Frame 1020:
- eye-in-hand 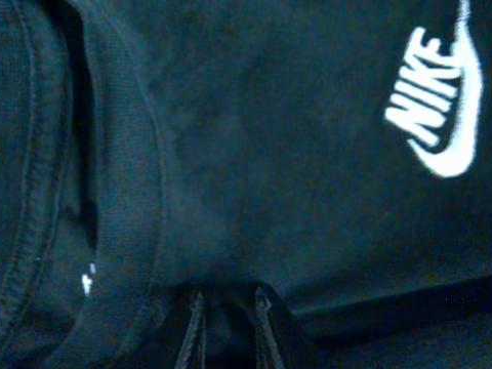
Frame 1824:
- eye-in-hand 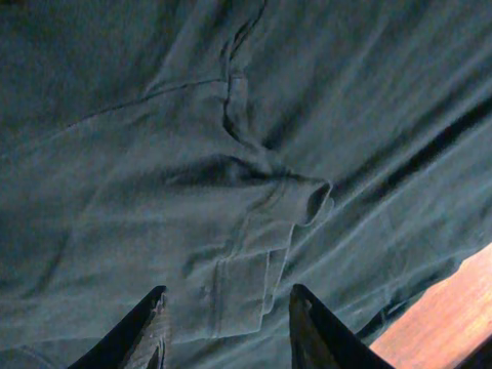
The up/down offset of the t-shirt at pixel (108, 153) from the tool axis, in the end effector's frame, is 3 cm up.
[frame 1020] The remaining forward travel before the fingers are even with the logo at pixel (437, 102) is 3 cm.
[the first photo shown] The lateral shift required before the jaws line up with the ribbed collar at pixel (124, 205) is 4 cm to the left.
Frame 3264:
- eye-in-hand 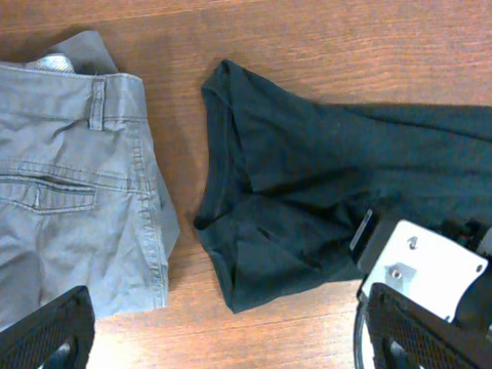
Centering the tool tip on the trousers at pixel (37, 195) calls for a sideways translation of 18 cm to the left.
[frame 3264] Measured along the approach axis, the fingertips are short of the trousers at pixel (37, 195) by 19 cm.
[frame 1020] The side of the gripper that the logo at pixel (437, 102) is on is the right.
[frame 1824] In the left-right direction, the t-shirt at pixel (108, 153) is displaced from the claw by 5 cm to the left.
